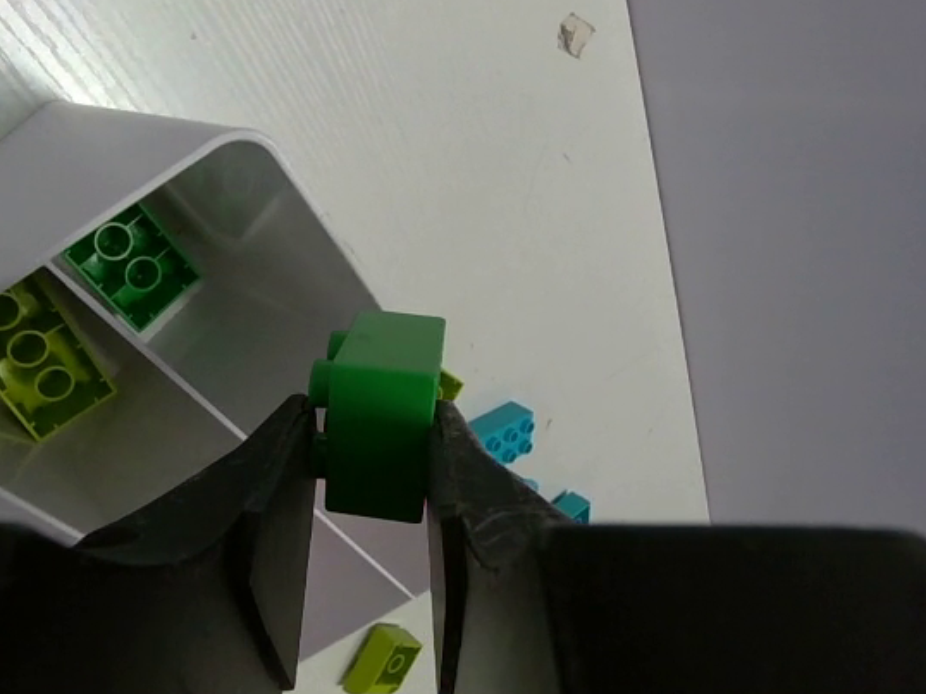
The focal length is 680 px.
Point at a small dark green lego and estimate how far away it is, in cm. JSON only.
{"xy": [377, 383], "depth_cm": 12.2}
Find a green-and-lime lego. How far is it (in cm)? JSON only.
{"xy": [18, 338], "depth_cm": 22.7}
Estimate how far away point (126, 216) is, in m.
0.235
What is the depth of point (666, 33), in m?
0.404
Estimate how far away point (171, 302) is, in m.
0.261
